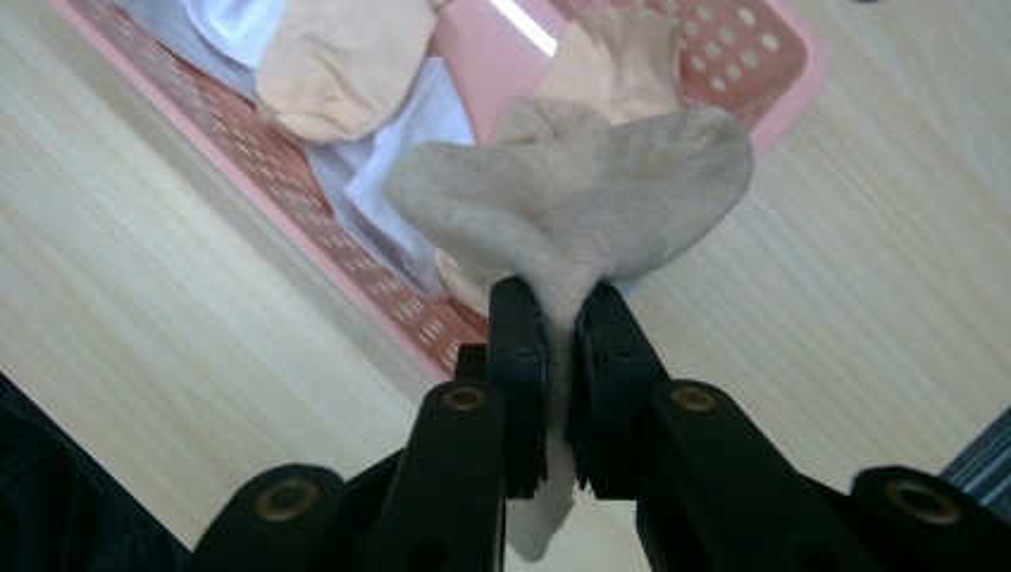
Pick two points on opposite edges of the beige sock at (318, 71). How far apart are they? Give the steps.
Real size ≈ 8.1 cm
Edge pixels: (258, 71), (413, 71)
Apparent size = 413 - 258 = 155 px
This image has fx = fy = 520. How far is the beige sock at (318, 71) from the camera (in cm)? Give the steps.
Depth = focal length × real size / apparent size = 520 × 8.1 / 155 = 27.2 cm
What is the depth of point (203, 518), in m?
0.30
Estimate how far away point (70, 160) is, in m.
0.29
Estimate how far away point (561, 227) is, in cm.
11.0
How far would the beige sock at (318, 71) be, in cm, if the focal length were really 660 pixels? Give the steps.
Depth = focal length × real size / apparent size = 660 × 8.1 / 155 = 34.5 cm
